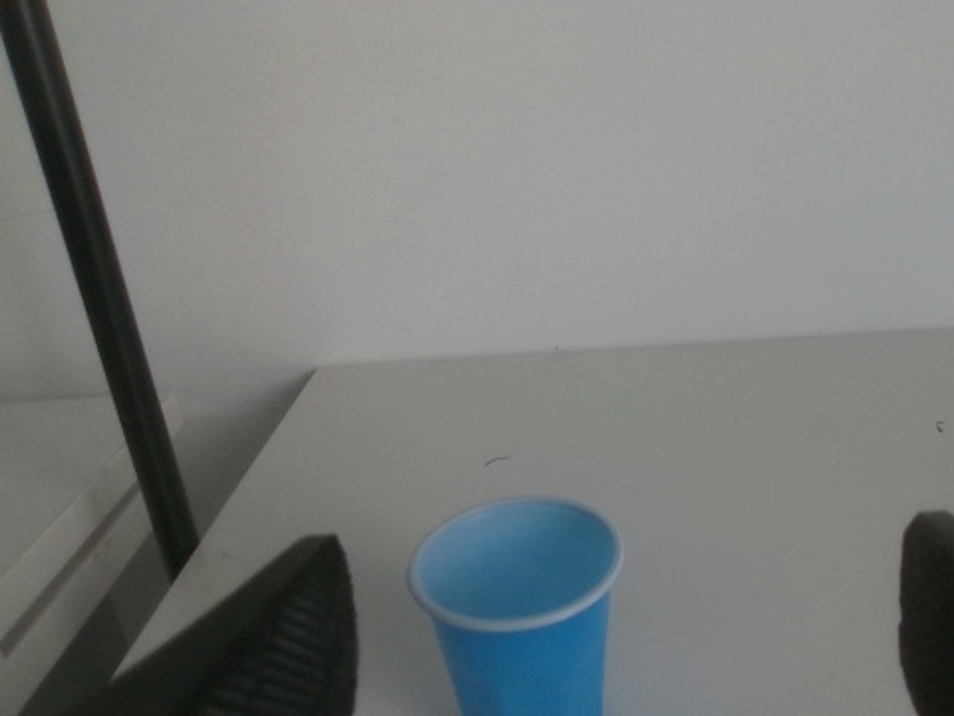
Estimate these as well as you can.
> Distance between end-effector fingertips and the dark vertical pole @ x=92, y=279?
407 mm in a straight line.
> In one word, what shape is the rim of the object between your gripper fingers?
Round
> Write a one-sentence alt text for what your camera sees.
An open blue cup stands on a pale surface between two dark gripper fingers, with a black pole to the left.
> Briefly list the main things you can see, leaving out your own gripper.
Blue cup, pale tabletop, black pole, plain wall
